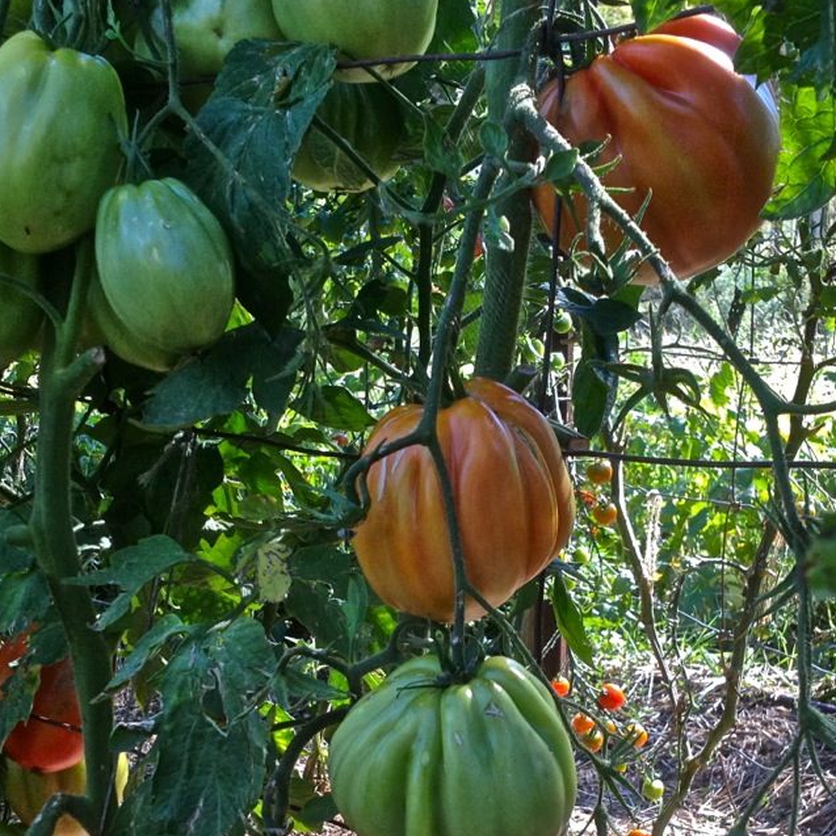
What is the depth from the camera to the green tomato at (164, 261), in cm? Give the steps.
Edges: (166, 178), (166, 369)
True size parallel to the image plane ≈ 8.9 cm
Apparent size = 369 − 178 = 191 px
Focal length ≈ 1170 px
Distance = focal length × true size / apparent size = 1170 × 8.9 / 191 = 54.5 cm
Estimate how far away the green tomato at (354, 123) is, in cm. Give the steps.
Edges: (302, 137), (404, 137)
True size parallel to the image plane ≈ 6.2 cm
Apparent size = 404 − 302 = 102 px
Distance = focal length × true size / apparent size = 1170 × 6.2 / 102 = 71.1 cm
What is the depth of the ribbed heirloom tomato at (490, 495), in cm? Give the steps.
Edges: (490, 379), (490, 606)
True size parallel to the image plane ≈ 12.2 cm
Apparent size = 606 − 379 = 227 px
Distance = focal length × true size / apparent size = 1170 × 12.2 / 227 = 62.9 cm
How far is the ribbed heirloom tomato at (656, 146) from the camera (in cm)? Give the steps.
Edges: (684, 15), (682, 279)
True size parallel to the image plane ≈ 15.9 cm
Apparent size = √((684 − 682)² + (279 − 15)²) = 264 px
Distance = focal length × true size / apparent size = 1170 × 15.9 / 264 = 70.5 cm
